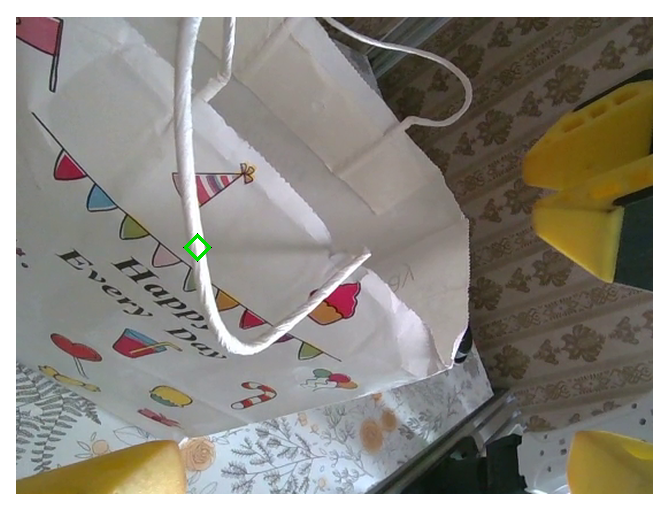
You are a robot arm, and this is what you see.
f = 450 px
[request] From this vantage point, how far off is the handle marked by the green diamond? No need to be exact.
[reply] Roughly 3 inches
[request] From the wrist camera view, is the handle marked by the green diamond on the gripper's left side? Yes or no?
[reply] Yes
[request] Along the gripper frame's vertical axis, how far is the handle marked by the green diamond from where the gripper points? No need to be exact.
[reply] 2 inches up
